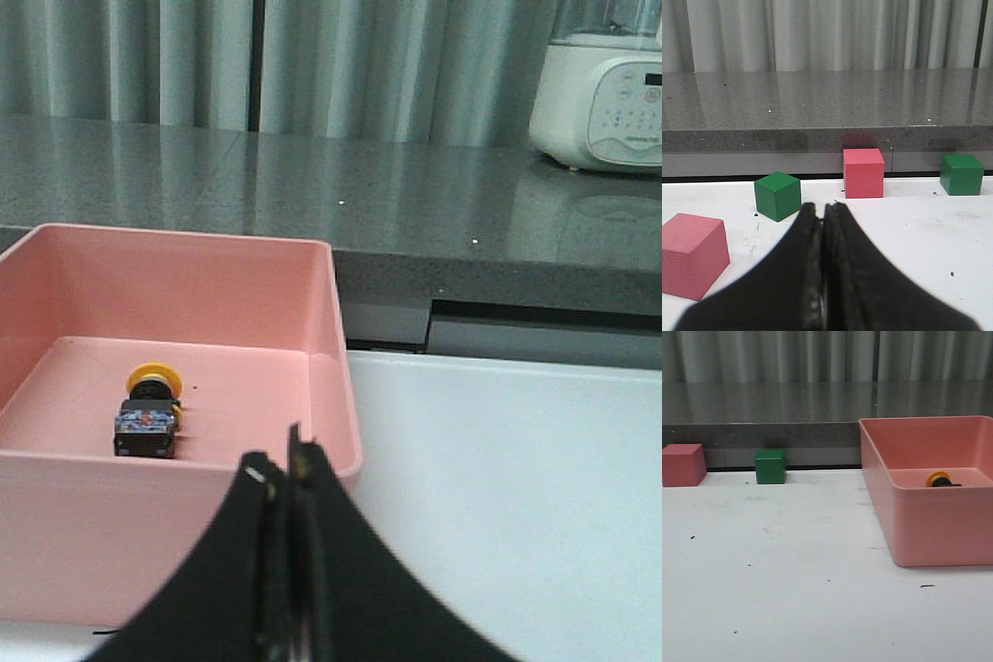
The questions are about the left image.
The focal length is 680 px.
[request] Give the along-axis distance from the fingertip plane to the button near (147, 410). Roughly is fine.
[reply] Approx. 29 cm.
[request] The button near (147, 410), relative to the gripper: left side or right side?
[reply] Left.
